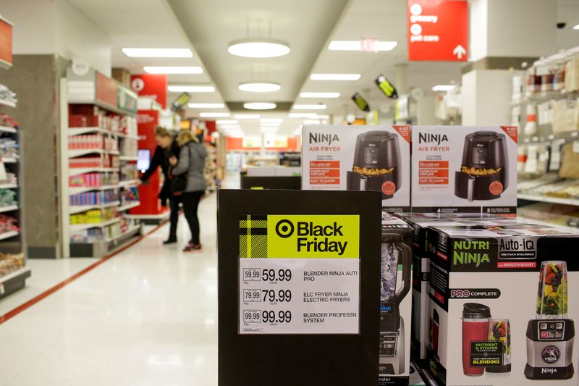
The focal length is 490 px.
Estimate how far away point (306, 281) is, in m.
1.16
